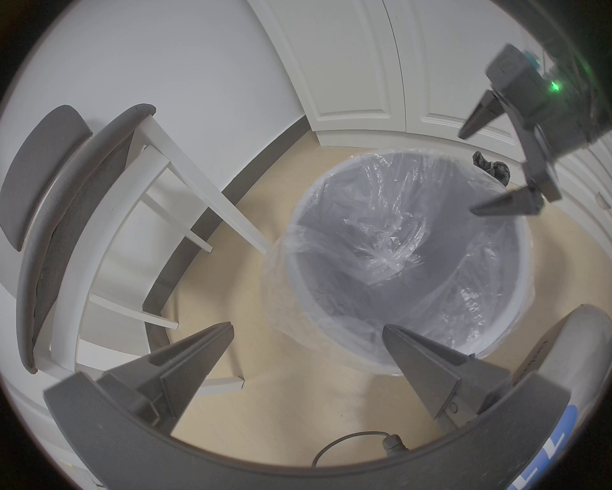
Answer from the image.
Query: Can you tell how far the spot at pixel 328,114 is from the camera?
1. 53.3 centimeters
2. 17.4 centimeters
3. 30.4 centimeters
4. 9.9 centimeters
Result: 1
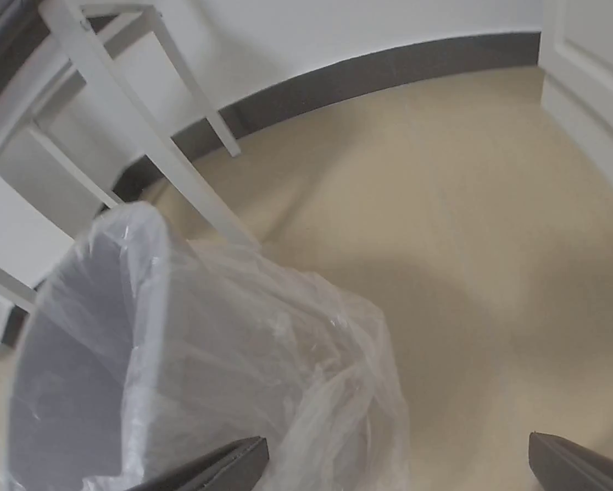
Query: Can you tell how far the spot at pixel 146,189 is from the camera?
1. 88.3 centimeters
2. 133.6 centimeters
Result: 1
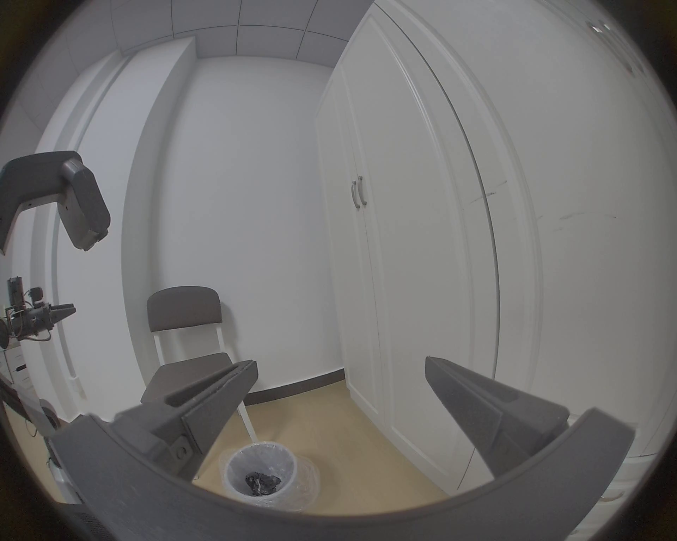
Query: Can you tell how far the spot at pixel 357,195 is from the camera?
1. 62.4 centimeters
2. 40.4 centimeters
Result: 1
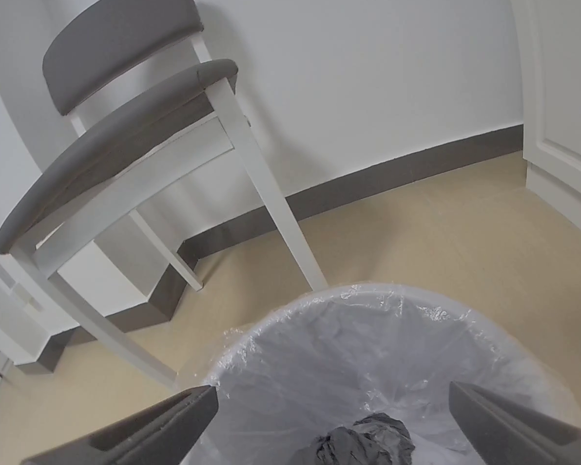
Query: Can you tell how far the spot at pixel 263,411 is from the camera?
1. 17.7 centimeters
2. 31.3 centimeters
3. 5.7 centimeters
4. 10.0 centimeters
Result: 1
